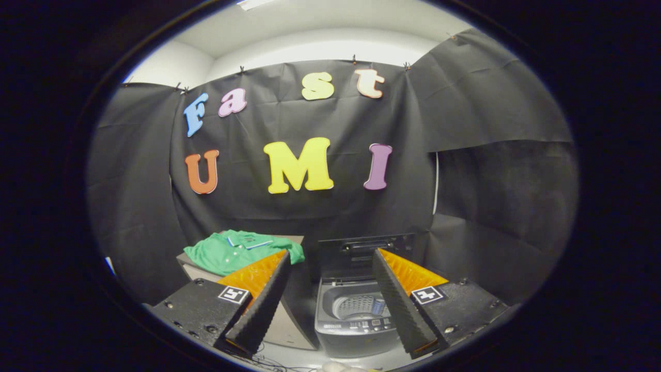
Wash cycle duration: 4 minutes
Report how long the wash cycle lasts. The wash cycle lasts 4 minutes.
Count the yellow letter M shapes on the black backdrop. Just one.
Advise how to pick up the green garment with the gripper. Pinch a fold gently and lift slowly.
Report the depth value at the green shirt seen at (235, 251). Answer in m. ~0.393 m
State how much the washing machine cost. Can't tell from the photo.
